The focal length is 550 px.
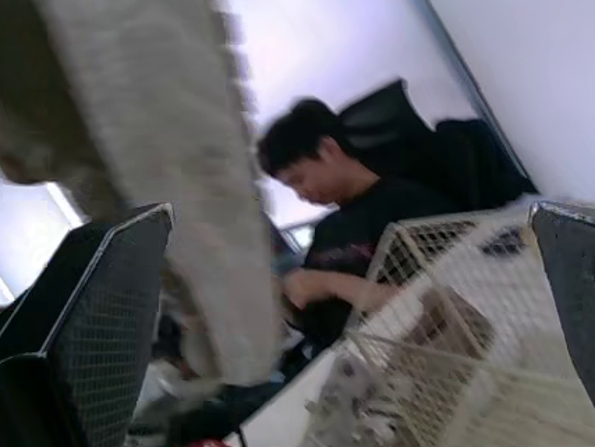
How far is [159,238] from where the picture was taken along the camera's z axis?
10.4cm

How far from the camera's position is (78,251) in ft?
0.251

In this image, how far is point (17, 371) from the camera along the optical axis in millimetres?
61

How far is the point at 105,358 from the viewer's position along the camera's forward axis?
75mm

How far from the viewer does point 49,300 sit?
0.224 ft

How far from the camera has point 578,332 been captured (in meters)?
0.088

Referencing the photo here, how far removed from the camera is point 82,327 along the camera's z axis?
6.9 cm

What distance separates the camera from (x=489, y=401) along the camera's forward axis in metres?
0.466
